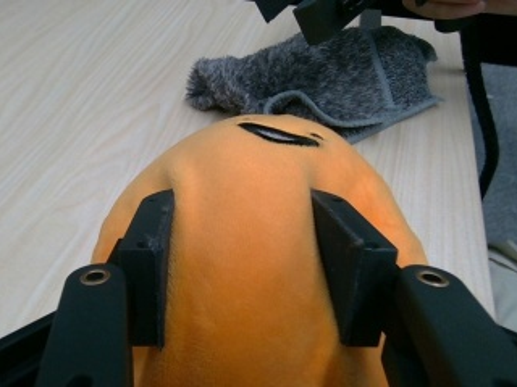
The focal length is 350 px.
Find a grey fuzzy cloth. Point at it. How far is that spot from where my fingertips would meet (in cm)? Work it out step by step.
Where the fingertips would meet: pixel (239, 216), depth ~ 11.4 cm
Grey fuzzy cloth: pixel (346, 83), depth ~ 24.8 cm
Forward = object depth - fingertip depth = 24.8 - 11.4 = 13.4 cm
Right of the fingertips ~ 8.7 cm
Down from the fingertips ~ -8.6 cm
Distance = sqrt(forward**2 + right**2 + down**2) = sqrt(13.4**2 + 8.7**2 + (-8.6)**2) = 18.1 cm
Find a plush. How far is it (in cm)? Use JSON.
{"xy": [251, 334], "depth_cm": 8.1}
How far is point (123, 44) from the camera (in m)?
0.36
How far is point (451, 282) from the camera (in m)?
0.07
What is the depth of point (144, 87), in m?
0.31
